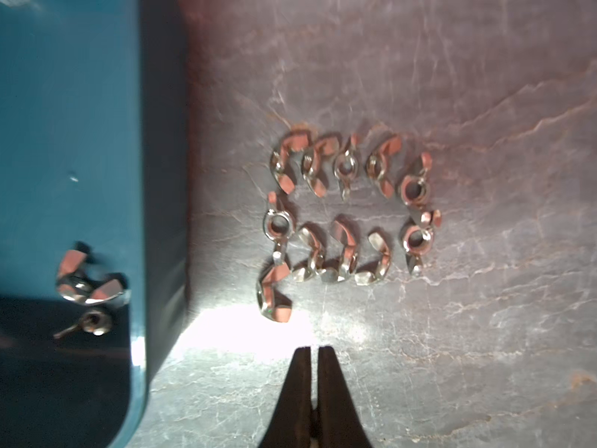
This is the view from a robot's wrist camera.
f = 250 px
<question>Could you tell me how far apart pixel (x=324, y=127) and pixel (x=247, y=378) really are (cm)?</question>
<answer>16.7 centimetres.</answer>
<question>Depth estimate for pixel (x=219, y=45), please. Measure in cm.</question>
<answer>14.7 centimetres.</answer>
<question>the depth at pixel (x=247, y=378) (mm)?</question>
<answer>181 millimetres.</answer>
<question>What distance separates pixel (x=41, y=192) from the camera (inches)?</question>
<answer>6.6 inches.</answer>
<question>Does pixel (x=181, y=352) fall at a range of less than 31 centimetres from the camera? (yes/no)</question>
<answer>Yes.</answer>
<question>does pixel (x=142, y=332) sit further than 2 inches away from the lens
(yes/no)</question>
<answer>Yes.</answer>
